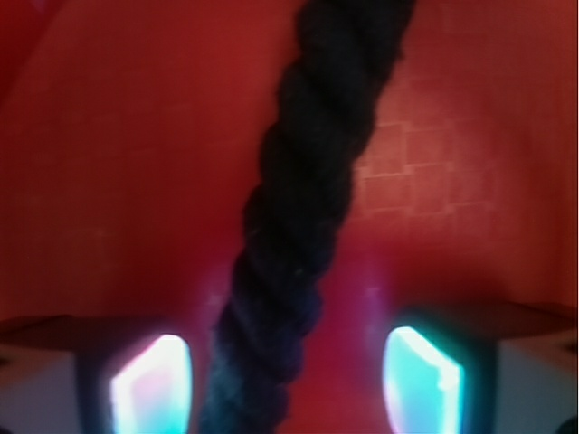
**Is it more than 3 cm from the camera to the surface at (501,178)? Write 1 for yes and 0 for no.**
1

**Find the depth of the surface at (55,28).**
Somewhere near 6.1 cm.

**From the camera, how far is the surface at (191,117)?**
The surface at (191,117) sits about 6.3 cm away.

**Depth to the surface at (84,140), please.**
It's roughly 6.5 cm from the lens.

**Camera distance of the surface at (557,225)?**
It's about 6.2 cm away.

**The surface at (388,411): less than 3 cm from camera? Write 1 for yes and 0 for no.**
0

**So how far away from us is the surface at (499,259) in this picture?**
It's about 6.4 cm away.

